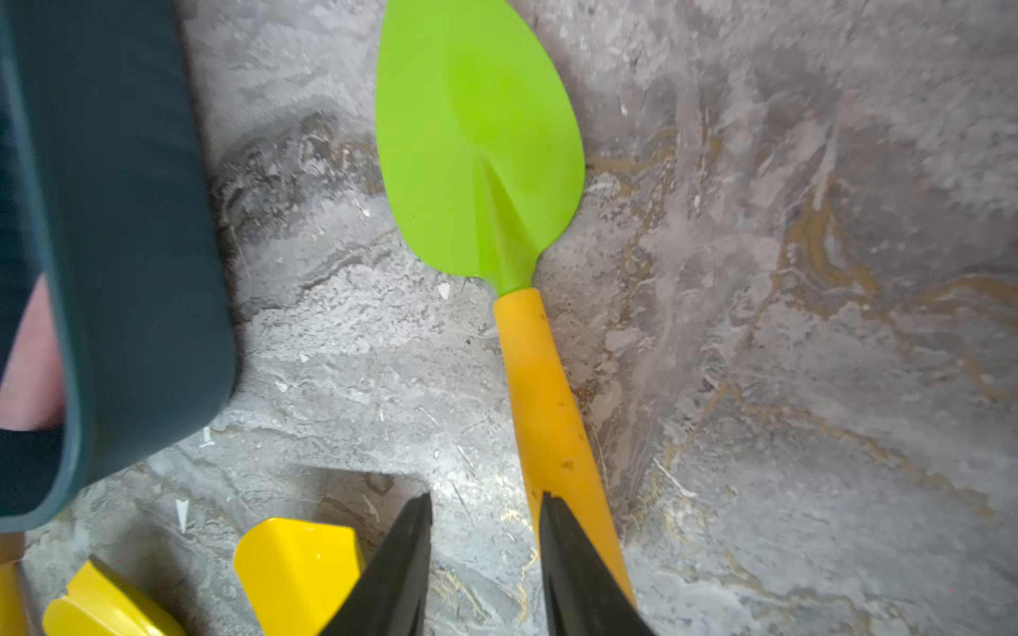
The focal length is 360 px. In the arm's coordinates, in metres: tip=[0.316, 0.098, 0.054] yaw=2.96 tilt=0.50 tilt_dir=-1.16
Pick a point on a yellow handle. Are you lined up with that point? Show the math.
Yellow handle: pixel (556, 458)
Spot straight below the gripper: (511, 474)
Offset right in the image ~ 0.015 m
Offset up in the image ~ 0.010 m
Image right, in the arm's axes = (cos(yaw), sin(yaw)) = (cos(2.96), sin(2.96)) = (-0.984, 0.181)
Image up, in the arm's axes = (-sin(yaw), cos(yaw)) = (-0.181, -0.984)
Move = offset right * image right + offset up * image up = 0.015 * (-0.984, 0.181) + 0.010 * (-0.181, -0.984) = (-0.017, -0.007) m
New position = tip + move = (0.316, 0.098) + (-0.017, -0.007) = (0.299, 0.091) m
Length of the move = sqrt((-0.017)**2 + (-0.007)**2) = 0.018 m
Lined up (within 0.02 m)? 0.018 < 0.02, so yes
